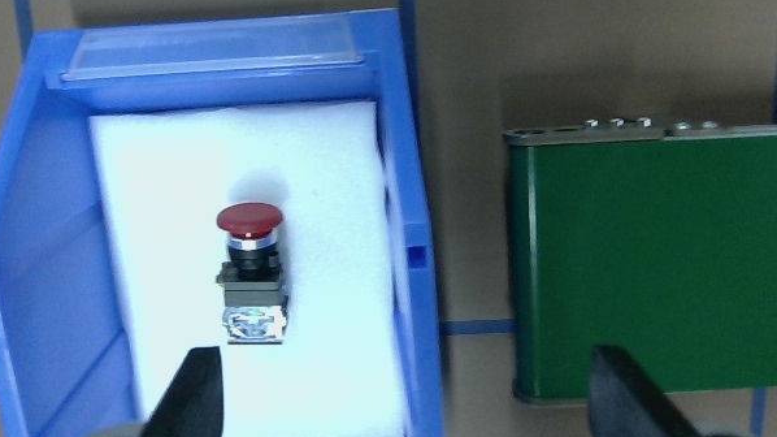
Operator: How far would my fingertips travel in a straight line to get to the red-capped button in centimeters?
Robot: 20.3
